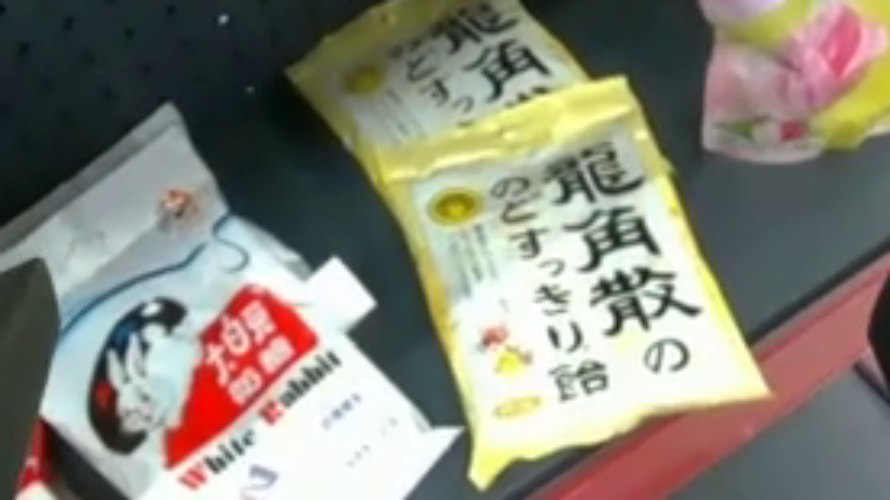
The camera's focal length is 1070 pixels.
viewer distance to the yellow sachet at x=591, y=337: 47.1 cm
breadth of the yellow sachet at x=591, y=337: 12.4 cm
